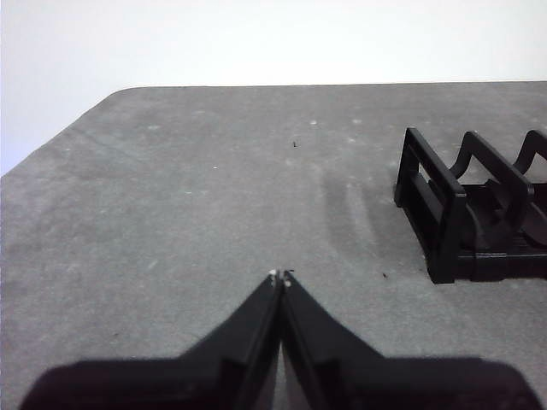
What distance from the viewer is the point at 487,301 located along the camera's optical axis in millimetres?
283

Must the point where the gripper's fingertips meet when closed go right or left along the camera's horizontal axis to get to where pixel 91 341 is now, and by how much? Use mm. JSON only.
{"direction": "left", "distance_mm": 125}

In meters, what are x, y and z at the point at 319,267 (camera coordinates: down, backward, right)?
(0.051, -0.314, 0.032)

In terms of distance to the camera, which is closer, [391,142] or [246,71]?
[391,142]

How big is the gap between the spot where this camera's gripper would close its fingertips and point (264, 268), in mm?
184

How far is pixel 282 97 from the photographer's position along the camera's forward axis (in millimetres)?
686

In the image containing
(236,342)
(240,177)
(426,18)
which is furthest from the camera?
(426,18)

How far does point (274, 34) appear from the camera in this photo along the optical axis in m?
0.71

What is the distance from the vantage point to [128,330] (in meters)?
0.27

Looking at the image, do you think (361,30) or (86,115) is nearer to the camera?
(86,115)

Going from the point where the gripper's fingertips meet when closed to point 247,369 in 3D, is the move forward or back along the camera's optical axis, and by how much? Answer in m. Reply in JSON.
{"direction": "back", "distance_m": 0.058}

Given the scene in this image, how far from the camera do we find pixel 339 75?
0.75 m

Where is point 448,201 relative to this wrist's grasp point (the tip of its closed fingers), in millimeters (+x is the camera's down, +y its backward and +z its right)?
(-30, -136, 116)

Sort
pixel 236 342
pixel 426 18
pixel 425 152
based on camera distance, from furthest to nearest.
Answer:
pixel 426 18 > pixel 425 152 > pixel 236 342

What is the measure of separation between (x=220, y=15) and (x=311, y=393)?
0.73 meters

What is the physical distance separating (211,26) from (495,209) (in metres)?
0.57

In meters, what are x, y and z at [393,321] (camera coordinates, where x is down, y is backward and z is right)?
(0.080, -0.268, 0.078)

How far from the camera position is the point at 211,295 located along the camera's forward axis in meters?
0.29

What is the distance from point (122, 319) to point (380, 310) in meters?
0.18

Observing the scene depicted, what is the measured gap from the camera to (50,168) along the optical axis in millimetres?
468

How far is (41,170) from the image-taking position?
0.47 meters

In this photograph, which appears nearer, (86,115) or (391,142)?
(391,142)

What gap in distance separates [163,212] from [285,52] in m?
0.46

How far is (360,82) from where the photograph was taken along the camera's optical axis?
75.2 centimetres

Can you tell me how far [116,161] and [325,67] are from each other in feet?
1.44

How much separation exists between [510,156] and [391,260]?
267 mm

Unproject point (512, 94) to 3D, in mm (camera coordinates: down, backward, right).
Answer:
(-192, -672, 400)
